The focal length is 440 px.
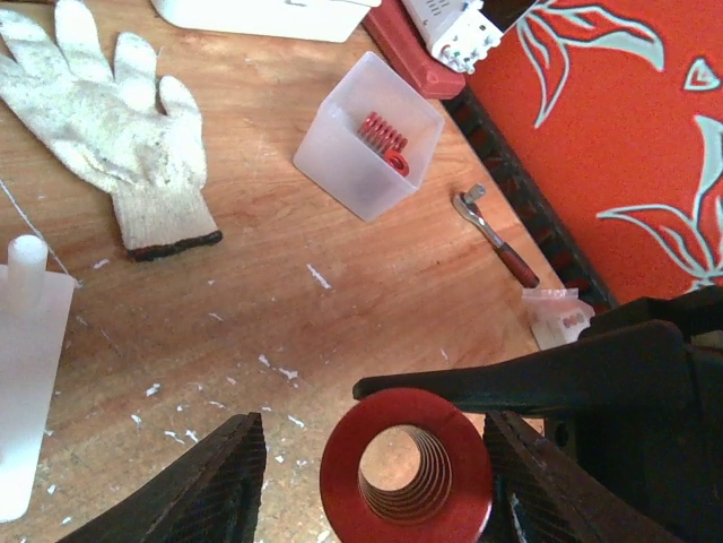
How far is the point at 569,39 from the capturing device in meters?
0.609

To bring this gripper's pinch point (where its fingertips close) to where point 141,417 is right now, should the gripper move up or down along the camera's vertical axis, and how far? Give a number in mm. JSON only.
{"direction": "down", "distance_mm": 46}

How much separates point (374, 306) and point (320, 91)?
0.858 ft

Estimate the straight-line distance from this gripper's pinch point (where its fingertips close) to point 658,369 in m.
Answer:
0.069

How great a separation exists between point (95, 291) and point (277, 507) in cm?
17.0

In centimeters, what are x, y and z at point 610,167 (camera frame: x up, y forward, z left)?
(15.5, 62.3, -34.4)

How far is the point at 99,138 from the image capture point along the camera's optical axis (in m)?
0.302

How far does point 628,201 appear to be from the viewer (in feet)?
2.036

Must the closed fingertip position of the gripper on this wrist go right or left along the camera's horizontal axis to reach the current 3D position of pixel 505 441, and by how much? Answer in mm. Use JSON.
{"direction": "right", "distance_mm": 23}

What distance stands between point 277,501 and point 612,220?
1.968 ft

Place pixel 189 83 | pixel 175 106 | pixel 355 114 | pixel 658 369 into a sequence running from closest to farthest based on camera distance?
1. pixel 658 369
2. pixel 175 106
3. pixel 189 83
4. pixel 355 114

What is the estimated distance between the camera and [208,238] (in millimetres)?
310

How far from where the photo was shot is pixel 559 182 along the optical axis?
67.4 cm

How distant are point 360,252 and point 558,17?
0.480 meters

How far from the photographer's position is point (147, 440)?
24.2 centimetres

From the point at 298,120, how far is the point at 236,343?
0.827 ft

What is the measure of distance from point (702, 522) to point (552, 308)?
0.442 meters

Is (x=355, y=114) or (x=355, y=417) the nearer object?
(x=355, y=417)

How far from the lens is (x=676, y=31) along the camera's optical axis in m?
0.534

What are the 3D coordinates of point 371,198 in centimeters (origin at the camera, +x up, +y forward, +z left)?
(7.2, 40.6, -0.2)

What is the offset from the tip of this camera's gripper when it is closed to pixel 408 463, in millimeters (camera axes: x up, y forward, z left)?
(-108, 240, -29)

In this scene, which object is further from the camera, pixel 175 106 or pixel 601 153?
pixel 601 153

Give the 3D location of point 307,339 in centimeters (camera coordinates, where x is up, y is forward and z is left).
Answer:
(-4.8, 33.4, 4.6)

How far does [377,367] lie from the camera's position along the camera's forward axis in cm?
36.1

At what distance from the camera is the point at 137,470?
23.3cm

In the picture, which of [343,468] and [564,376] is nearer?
[343,468]

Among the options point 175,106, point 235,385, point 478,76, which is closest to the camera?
point 235,385
